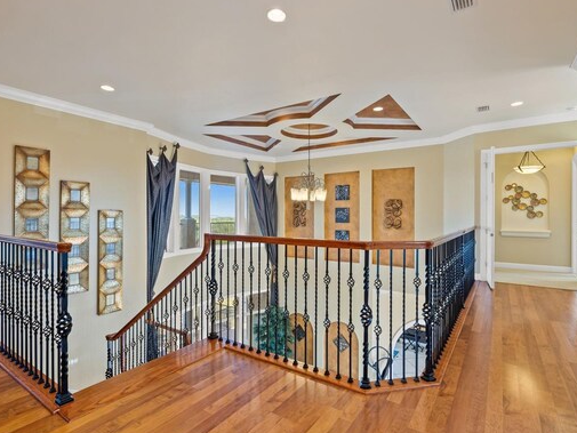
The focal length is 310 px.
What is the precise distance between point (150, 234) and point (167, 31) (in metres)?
3.54

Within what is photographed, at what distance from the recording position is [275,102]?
411cm

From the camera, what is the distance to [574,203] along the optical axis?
5.85m

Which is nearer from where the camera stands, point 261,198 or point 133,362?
point 133,362

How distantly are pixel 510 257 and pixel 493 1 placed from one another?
20.1 feet

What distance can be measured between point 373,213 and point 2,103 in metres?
6.11

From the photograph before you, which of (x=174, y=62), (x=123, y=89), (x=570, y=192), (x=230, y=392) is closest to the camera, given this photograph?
(x=230, y=392)

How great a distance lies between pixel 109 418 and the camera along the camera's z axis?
1897mm

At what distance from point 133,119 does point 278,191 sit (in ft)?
12.9

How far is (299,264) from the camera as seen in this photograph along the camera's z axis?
7.87m

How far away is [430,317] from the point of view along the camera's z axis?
2273 millimetres

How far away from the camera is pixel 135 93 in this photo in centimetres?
390

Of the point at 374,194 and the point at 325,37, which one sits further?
the point at 374,194

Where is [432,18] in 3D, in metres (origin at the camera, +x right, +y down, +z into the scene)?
(1.10, -1.51, 2.34)

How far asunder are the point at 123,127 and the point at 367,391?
4885 mm

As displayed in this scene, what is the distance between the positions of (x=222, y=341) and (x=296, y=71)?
279cm

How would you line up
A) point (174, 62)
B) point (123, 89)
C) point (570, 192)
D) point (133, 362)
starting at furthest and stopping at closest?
point (570, 192) → point (133, 362) → point (123, 89) → point (174, 62)

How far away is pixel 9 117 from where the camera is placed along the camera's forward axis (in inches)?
153

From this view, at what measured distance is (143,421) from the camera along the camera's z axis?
74.0 inches

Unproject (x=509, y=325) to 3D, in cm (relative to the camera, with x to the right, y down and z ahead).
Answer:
(236, 116, 326)

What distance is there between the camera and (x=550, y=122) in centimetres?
448

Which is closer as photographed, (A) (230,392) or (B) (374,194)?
(A) (230,392)

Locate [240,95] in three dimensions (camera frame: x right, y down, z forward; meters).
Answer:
(-0.59, -1.52, 3.93)
